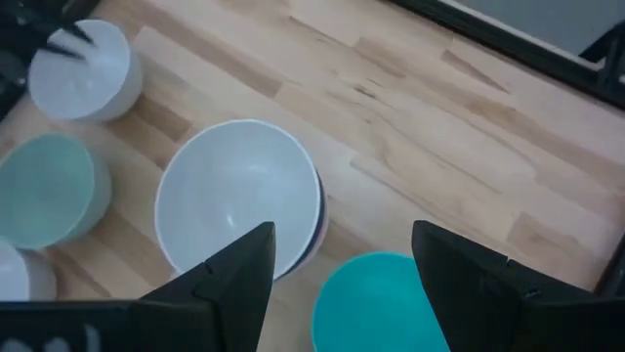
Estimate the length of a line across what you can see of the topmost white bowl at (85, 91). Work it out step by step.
True size ≈ 15.6 cm
Opposite edges: (29, 70), (141, 70)
Size in the image = 141 - 29 = 112 px
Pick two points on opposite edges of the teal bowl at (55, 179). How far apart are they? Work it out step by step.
True size ≈ 14.4 cm
Opposite edges: (55, 134), (55, 242)
Size in the image = 242 - 134 = 108 px
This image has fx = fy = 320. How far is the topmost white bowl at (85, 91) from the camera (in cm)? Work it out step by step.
Depth = focal length · true size / size in the image = 320 · 15.6 / 112 = 44.6 cm
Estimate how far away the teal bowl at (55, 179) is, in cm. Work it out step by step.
Depth = focal length · true size / size in the image = 320 · 14.4 / 108 = 42.7 cm
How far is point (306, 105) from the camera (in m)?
0.461
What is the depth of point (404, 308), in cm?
37.2
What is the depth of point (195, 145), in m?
0.293
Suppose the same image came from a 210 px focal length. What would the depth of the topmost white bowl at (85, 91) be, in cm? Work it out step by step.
Depth = focal length · true size / size in the image = 210 · 15.6 / 112 = 29.2 cm
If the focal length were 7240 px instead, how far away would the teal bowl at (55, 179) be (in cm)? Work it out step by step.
Depth = focal length · true size / size in the image = 7240 · 14.4 / 108 = 965.3 cm
